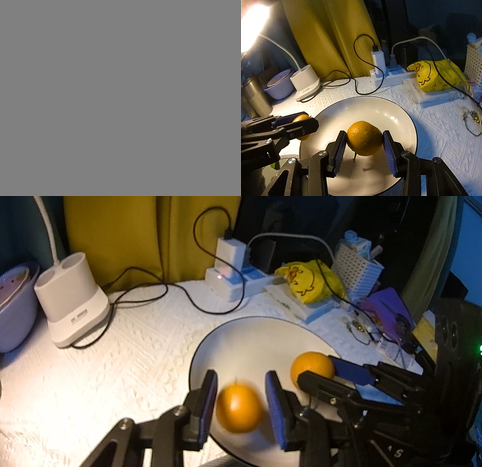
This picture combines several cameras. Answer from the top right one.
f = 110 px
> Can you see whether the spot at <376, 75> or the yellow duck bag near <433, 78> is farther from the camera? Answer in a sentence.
I'd go with the spot at <376, 75>.
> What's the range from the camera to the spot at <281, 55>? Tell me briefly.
Roughly 36.0 cm.
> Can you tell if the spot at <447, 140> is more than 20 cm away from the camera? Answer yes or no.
No.
